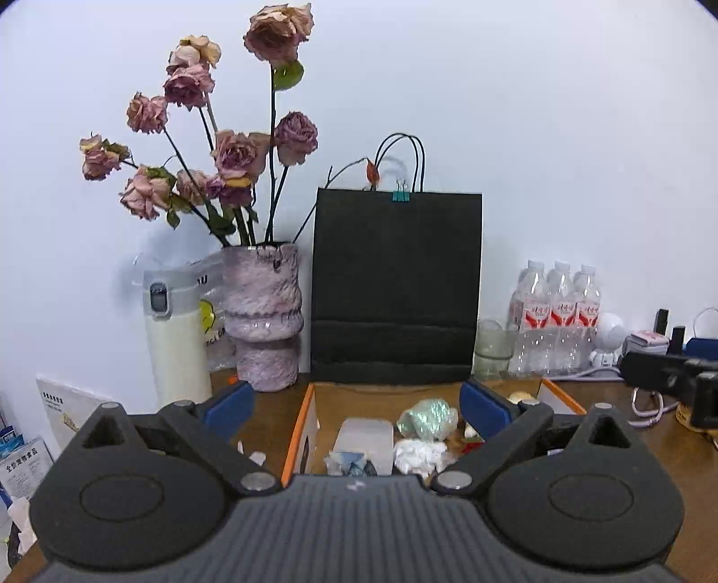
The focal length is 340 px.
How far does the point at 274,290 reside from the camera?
49.7 cm

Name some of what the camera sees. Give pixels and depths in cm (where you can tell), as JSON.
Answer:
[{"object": "black paper bag", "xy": [395, 287], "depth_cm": 49.5}, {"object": "frosted plastic case", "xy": [366, 444], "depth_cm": 34.1}, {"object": "shiny green crumpled wrapper", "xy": [429, 417], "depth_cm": 38.6}, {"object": "white thermos", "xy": [177, 341], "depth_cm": 29.0}, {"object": "glass", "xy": [494, 345]}]

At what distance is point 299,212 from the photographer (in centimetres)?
57.4

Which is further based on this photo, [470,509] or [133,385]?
[133,385]

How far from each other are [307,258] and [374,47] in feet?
1.39

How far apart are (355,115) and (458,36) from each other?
281mm

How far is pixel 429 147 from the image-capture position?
0.54m

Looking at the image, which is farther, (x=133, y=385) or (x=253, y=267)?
(x=133, y=385)

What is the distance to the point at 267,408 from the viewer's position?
0.48 m

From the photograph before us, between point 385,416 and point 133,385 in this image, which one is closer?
point 385,416

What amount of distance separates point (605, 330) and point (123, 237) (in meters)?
1.04

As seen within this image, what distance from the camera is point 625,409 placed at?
42.0 centimetres

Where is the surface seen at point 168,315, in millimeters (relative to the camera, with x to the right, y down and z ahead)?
(-177, 13, 278)

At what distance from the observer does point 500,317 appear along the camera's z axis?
60.8cm

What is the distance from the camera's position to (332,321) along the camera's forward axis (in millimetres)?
508

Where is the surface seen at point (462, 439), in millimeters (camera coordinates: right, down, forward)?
(132, 173, 382)

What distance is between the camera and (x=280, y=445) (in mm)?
394

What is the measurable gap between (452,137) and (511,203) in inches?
6.40
